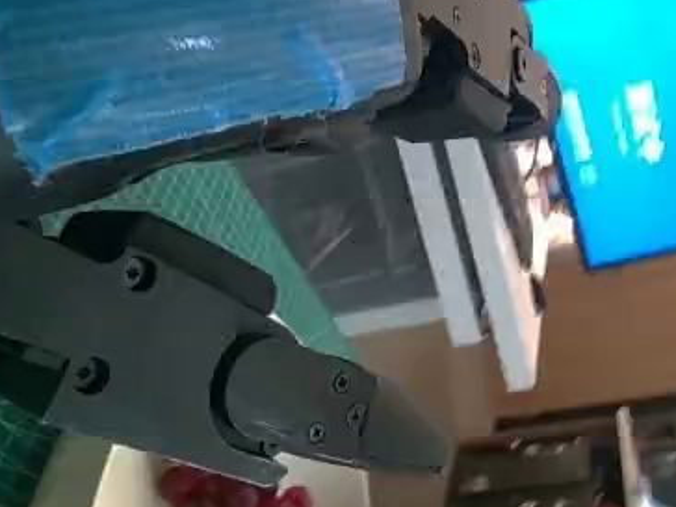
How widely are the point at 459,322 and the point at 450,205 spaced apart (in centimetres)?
22.8

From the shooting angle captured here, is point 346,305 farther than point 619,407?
No

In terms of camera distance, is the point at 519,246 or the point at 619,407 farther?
the point at 619,407

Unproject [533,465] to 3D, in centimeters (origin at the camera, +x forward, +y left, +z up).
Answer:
(307.9, -85.2, -92.2)

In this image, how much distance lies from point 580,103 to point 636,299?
8.707 ft

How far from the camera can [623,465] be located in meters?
2.98

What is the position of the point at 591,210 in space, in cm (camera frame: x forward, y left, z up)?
(138.7, -49.8, 8.4)

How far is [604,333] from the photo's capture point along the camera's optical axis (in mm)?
3635

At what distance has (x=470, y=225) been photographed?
4.187ft

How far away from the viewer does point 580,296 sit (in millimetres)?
3804

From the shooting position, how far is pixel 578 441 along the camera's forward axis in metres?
3.18

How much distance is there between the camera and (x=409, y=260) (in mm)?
1636

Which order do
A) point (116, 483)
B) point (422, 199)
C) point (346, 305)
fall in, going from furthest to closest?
1. point (346, 305)
2. point (422, 199)
3. point (116, 483)

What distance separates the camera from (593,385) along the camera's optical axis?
3.51 metres

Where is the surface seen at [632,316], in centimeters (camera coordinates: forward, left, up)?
(361.2, -152.1, -32.6)

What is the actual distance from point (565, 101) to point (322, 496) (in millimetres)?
1050

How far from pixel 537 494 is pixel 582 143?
2045mm

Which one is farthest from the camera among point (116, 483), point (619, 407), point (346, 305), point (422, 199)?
point (619, 407)

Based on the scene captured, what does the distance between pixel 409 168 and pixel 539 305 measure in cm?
52.2

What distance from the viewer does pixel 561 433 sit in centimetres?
331.0

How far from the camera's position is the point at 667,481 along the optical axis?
3045mm

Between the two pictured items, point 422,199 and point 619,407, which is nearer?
point 422,199

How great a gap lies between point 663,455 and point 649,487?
7.74 inches
